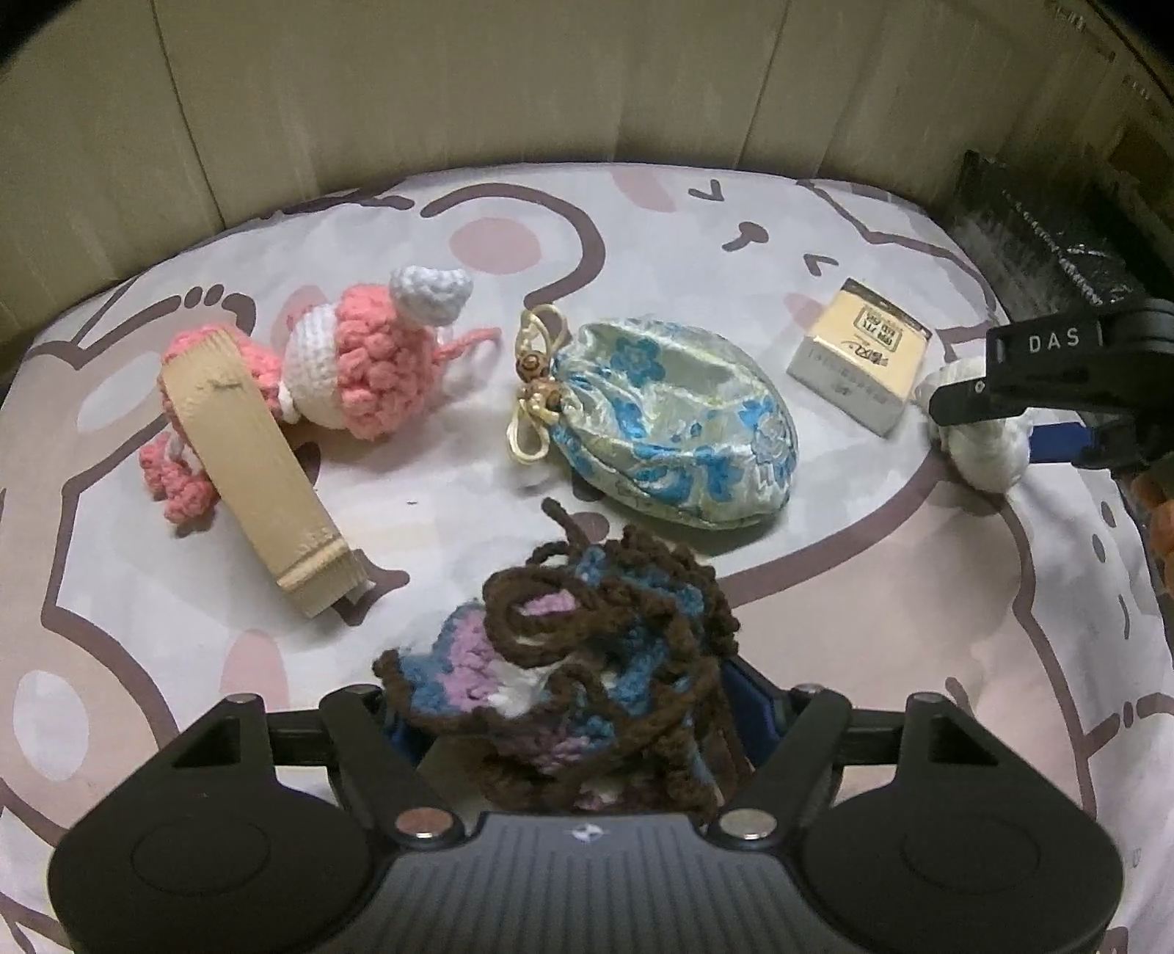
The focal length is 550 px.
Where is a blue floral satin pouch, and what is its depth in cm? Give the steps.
Pixel: (676, 434)
Opposite edges: (520, 387), (799, 452)
Apparent size = √((799 − 520)² + (452 − 387)²) = 286 px
Real size ≈ 9.9 cm
Distance = focal length × real size / apparent size = 550 × 9.9 / 286 = 19.0 cm
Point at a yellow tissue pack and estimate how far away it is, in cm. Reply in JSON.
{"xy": [859, 357], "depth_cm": 20.8}
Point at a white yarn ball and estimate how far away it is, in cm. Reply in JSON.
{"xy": [984, 448], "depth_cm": 18.9}
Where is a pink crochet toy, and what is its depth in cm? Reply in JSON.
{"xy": [367, 353], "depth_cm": 15.7}
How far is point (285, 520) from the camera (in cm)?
13.3
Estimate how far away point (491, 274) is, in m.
0.24
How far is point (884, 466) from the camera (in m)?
0.21
